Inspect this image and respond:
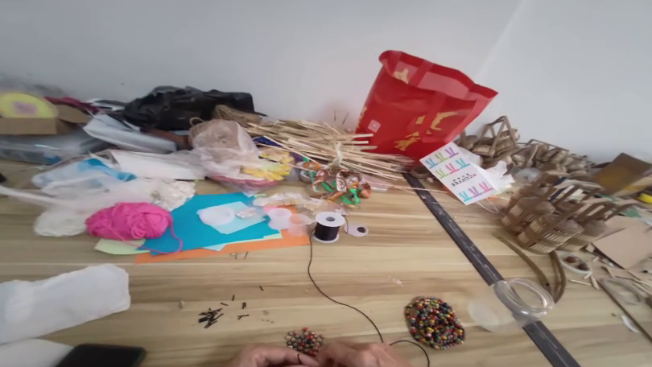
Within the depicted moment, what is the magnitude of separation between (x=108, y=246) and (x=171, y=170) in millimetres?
296

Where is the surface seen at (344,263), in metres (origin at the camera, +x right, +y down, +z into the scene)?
(0.036, 0.207, 0.457)

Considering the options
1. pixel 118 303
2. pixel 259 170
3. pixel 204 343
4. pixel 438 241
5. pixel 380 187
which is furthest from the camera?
pixel 380 187

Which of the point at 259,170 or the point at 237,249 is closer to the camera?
the point at 237,249

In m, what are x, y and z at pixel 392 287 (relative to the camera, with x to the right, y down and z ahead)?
(0.122, 0.253, 0.408)

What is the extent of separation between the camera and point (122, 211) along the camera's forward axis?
1.498ft

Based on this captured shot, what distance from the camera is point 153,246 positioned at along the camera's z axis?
45.7 cm

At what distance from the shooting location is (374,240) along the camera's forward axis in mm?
543

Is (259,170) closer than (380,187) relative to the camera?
Yes

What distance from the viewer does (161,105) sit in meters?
0.694

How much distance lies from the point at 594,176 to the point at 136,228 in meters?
1.868

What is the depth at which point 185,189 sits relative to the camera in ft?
2.047

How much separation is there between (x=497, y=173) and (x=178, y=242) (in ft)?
3.384

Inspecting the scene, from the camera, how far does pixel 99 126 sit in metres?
0.704

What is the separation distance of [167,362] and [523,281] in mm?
506

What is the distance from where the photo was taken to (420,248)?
0.525m

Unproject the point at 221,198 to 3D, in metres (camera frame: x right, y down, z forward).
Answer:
(-0.245, 0.053, 0.624)

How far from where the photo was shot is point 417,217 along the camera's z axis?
666 mm

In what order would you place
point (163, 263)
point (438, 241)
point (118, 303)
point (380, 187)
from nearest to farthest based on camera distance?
point (118, 303) < point (163, 263) < point (438, 241) < point (380, 187)

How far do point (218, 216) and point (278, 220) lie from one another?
123mm

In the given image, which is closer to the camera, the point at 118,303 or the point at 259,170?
the point at 118,303

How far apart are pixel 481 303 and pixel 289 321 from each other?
1.151 ft

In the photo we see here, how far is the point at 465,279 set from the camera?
0.443 m
